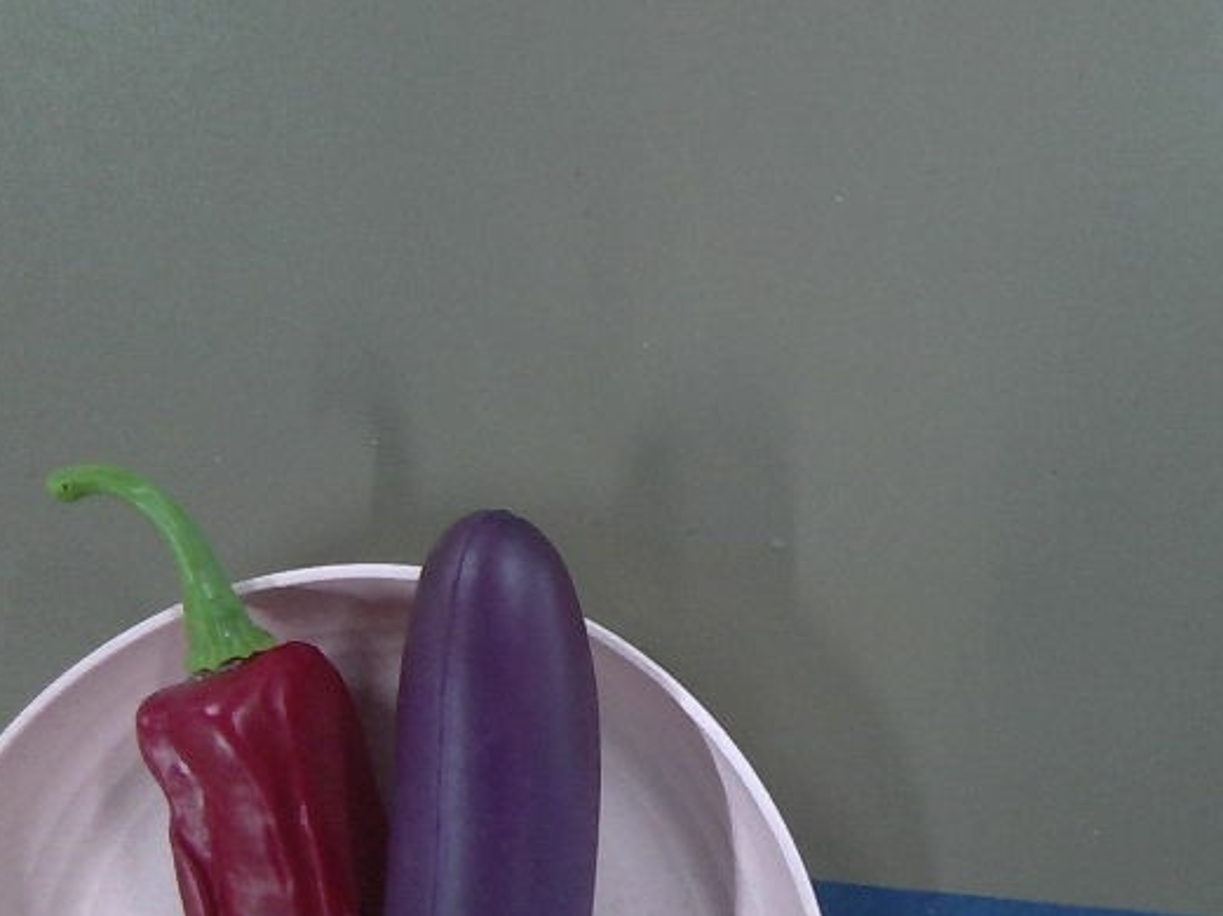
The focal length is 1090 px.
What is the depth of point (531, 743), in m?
0.202
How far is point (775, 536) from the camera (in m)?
0.261
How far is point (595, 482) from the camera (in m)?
0.263
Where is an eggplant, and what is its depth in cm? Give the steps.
Location: (489, 893)
Opposite edges: (395, 758), (599, 772)
Apparent size = sqrt((599 - 395)^2 + (772 - 758)^2) = 204 px
Physical size ≈ 3.8 cm
Distance = focal length * physical size / apparent size = 1090 * 3.8 / 204 = 20.3 cm
